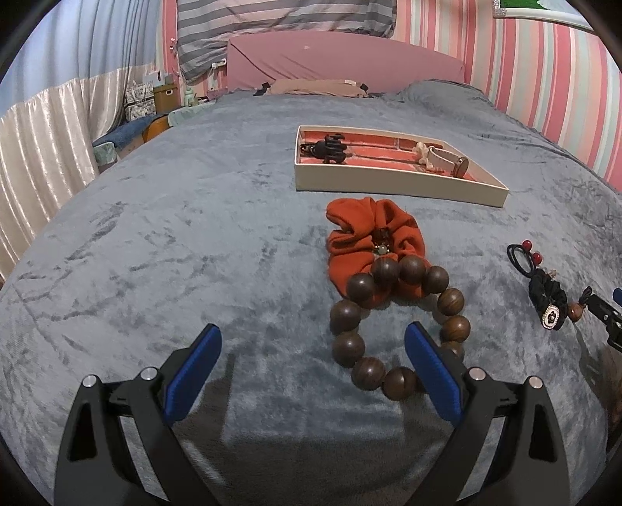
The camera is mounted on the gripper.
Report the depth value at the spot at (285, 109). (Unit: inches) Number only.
30.5
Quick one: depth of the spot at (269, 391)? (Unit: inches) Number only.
4.6
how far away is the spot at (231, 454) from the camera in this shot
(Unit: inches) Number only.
3.4
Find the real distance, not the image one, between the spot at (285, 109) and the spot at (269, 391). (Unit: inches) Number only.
35.7
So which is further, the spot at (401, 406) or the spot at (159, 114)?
spot at (159, 114)
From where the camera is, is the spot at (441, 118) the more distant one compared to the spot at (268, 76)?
no
